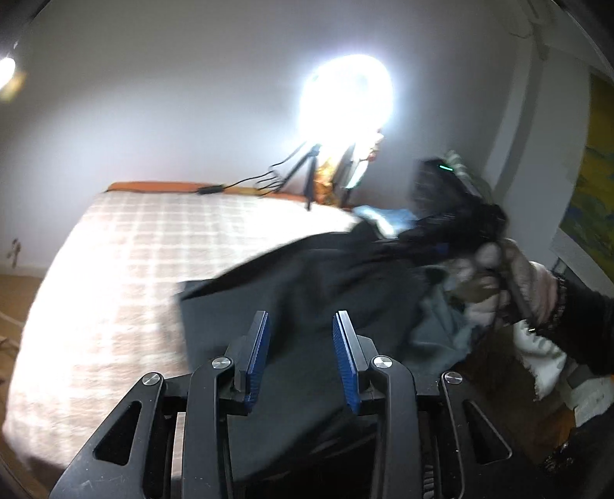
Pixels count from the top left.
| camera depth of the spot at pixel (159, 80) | 350 millimeters. |
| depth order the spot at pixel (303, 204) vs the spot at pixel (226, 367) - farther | The spot at pixel (303, 204). |
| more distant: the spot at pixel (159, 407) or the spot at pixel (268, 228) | The spot at pixel (268, 228). |
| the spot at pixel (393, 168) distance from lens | 841 millimeters. |
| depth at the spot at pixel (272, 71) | 448 millimeters. |
